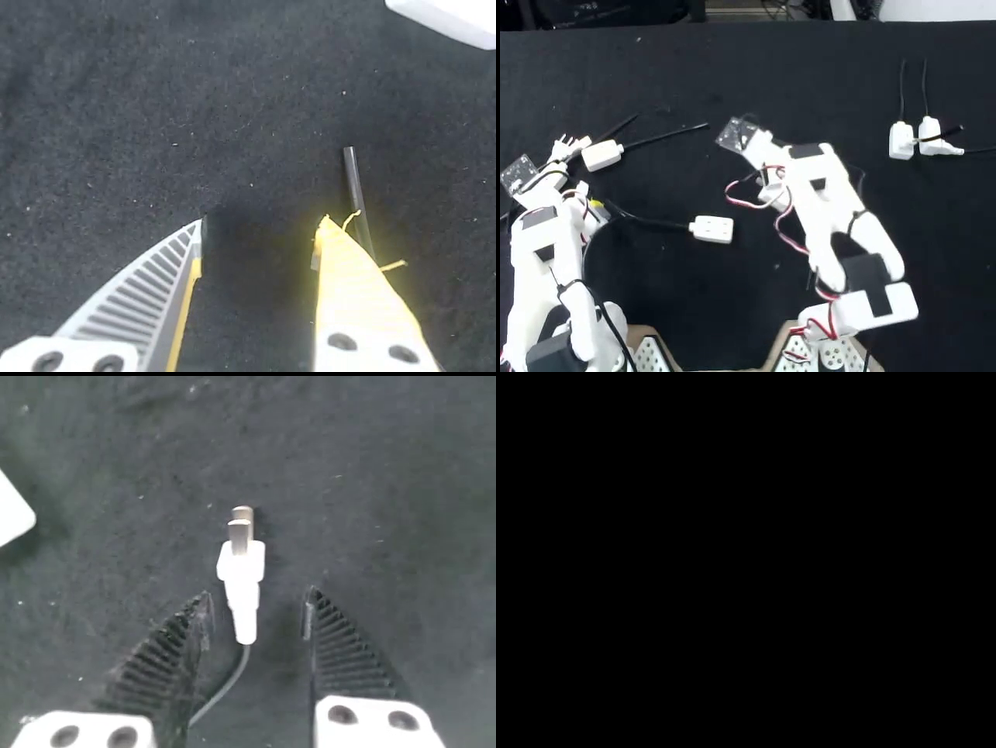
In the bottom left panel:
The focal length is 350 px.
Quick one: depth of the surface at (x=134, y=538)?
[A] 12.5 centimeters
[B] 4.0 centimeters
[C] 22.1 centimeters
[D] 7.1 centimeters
[A]
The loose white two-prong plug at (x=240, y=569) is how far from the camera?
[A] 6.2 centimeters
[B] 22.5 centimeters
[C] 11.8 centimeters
[C]
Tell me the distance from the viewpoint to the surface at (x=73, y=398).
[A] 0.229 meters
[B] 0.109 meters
[B]
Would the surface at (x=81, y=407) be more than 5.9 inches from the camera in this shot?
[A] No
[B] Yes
[A]
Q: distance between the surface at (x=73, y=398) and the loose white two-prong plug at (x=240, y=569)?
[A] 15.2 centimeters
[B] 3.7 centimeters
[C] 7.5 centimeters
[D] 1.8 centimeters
[C]
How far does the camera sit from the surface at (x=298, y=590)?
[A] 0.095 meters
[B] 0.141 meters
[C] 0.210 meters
[B]
